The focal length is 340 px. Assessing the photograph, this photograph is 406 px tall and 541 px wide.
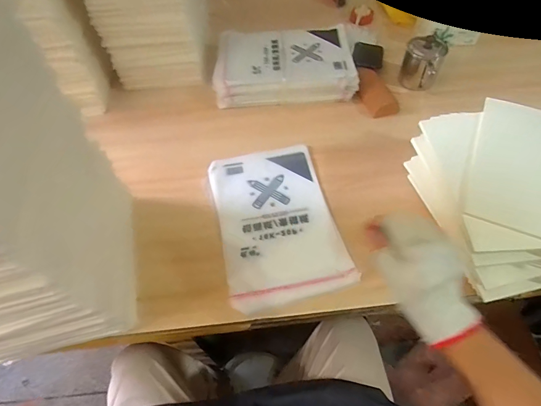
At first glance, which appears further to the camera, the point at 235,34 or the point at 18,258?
the point at 235,34

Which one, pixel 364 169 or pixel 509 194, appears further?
pixel 364 169

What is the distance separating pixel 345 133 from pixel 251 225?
0.313 m

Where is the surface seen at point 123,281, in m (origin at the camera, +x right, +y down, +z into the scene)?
(-0.215, 0.114, 0.501)

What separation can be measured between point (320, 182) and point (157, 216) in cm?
31.8

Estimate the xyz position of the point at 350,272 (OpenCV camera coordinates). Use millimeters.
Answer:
(132, 115, 569)

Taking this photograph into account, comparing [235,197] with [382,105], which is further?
[382,105]

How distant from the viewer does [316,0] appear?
103.7cm

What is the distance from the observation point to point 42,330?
0.387 m

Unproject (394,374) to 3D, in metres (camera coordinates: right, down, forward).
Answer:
(0.411, 0.568, 1.137)

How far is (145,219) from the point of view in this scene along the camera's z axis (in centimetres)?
61.6

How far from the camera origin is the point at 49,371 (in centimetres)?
122.4

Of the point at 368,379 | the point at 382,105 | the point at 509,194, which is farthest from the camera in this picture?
the point at 382,105

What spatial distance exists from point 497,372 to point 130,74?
85.8 cm

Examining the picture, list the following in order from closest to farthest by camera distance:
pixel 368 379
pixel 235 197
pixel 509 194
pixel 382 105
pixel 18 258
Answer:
pixel 18 258 < pixel 509 194 < pixel 368 379 < pixel 235 197 < pixel 382 105

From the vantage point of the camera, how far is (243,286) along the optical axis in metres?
0.572

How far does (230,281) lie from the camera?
1.893ft

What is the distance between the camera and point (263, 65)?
797mm

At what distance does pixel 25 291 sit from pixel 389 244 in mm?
351

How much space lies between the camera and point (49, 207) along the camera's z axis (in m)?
0.334

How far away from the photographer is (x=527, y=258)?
1.509 ft

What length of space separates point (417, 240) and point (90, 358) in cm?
132.8

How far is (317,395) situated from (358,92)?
0.631 m
